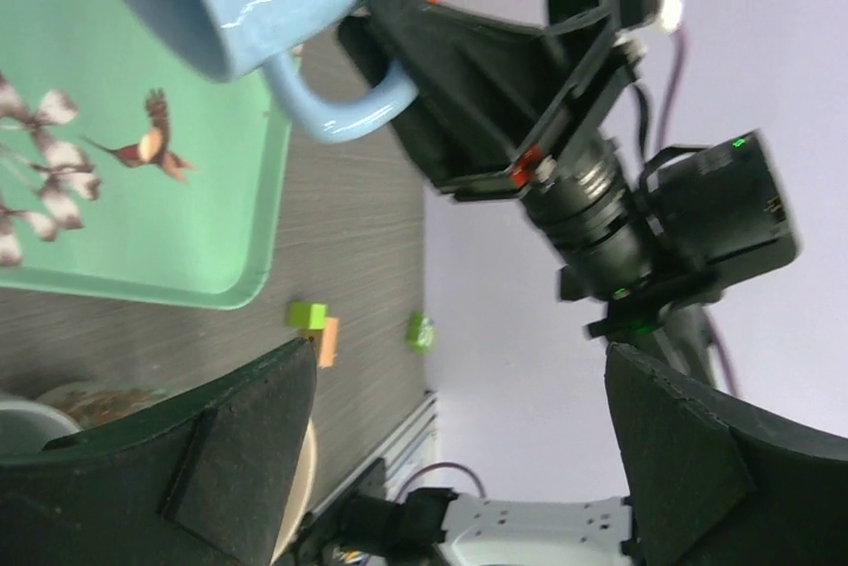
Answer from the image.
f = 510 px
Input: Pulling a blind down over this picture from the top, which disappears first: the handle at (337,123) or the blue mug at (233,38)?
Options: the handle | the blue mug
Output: the blue mug
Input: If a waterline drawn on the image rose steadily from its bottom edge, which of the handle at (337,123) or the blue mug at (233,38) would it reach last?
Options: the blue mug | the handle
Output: the blue mug
